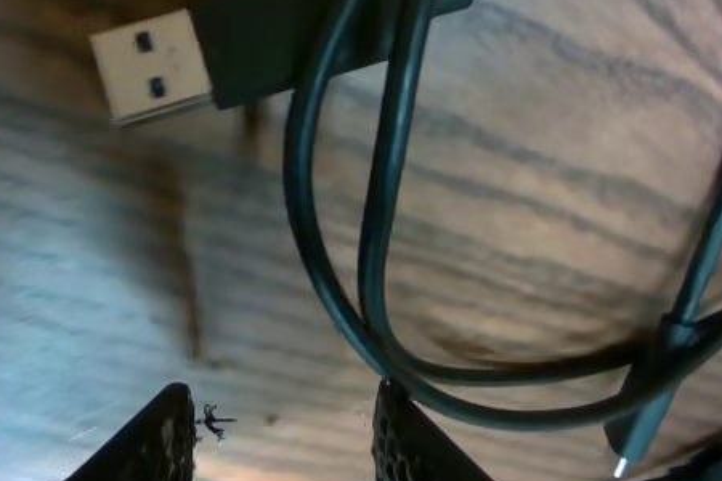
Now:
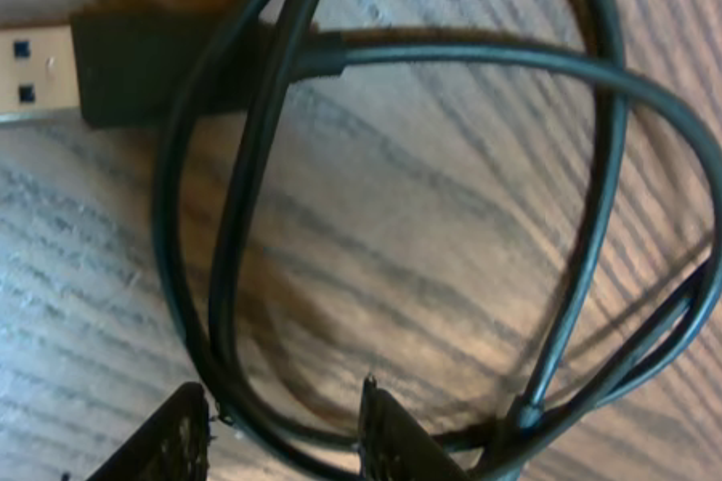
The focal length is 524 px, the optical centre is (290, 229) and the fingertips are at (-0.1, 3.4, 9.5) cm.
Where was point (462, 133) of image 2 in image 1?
[645, 8]
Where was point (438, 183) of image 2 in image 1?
[617, 71]
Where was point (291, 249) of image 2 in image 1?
[465, 172]
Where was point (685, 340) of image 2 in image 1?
out of view
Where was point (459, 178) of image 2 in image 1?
[641, 60]
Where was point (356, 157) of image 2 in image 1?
[527, 62]
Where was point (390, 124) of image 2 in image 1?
[562, 17]
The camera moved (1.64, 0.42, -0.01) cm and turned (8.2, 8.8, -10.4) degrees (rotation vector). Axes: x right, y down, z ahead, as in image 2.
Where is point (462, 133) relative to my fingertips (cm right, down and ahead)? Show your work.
In image 1: (645, 8)
Lens distortion: small
Without the rotation = (645, 8) rotated by (-8.2, -8.8, 10.4) degrees = (550, 158)
Disparity in x = 550 − 462 = 88 px
Pixels from centre = 550 − 290 = 260 px
Depth = (focal length × move right − pixels from centre × move ahead) ÷ disparity = (524 × 1.64 − 260 × (-0.01)) ÷ 88 = (859.36 − (-2.6)) ÷ 88 = 861.96 ÷ 88 = 9.8 cm
Right of the camera = (x − centre x) × depth ÷ focal length = (462 − 290) × 9.8 ÷ 524 = 3.2 cm
Down from the camera = (y − centre y) × depth ÷ focal length = (133 − 229) × 9.8 ÷ 524 = -1.8 cm
From the fingertips = (right, down, depth) − fingertips = (3.2, -1.8, 9.8) − (-0.1, 3.4, 9.5) = (3.3, -5.2, 0.3) cm
Would the fingertips close on that exact spot? no
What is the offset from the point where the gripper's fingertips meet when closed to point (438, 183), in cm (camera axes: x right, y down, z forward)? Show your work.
In image 1: (617, 71)
Lens distortion: small
Without the rotation = (617, 71) rotated by (-8.2, -8.8, 10.4) degrees = (522, 207)
Disparity in x = 522 − 438 = 84 px
Pixels from centre = 522 − 290 = 232 px
Depth = (focal length × move right − pixels from centre × move ahead) ÷ disparity = (524 × 1.64 − 232 × (-0.01)) ÷ 84 = (859.36 − (-2.32)) ÷ 84 = 861.68 ÷ 84 = 10.3 cm
Right of the camera = (x − centre x) × depth ÷ focal length = (438 − 290) × 10.3 ÷ 524 = 2.9 cm
Down from the camera = (y − centre y) × depth ÷ focal length = (183 − 229) × 10.3 ÷ 524 = -0.9 cm
From the fingertips = (right, down, depth) − fingertips = (2.9, -0.9, 10.3) − (-0.1, 3.4, 9.5) = (3.0, -4.3, 0.8) cm
Would the fingertips close on that exact spot? no
